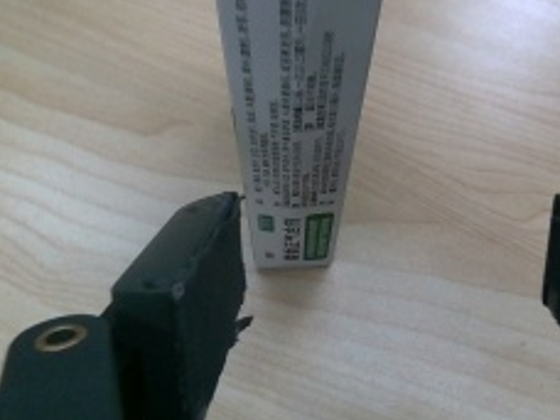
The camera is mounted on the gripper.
distance from camera to the spot at pixel (20, 94)? ~0.227 m
Depth of the spot at pixel (381, 126) from the viewer? ~0.224 m
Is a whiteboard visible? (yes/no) No
